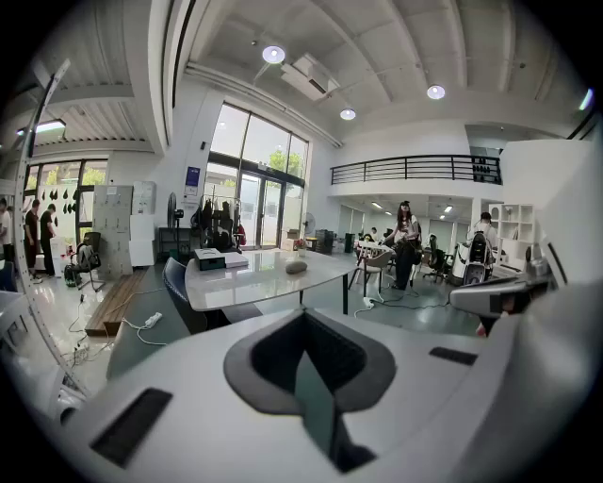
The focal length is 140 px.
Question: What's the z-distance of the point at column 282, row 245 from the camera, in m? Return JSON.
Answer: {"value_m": 4.77}

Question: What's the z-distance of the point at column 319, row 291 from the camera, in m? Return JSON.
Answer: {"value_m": 2.12}

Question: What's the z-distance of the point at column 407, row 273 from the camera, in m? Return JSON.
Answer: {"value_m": 2.26}

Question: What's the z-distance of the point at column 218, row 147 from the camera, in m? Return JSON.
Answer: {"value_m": 2.97}

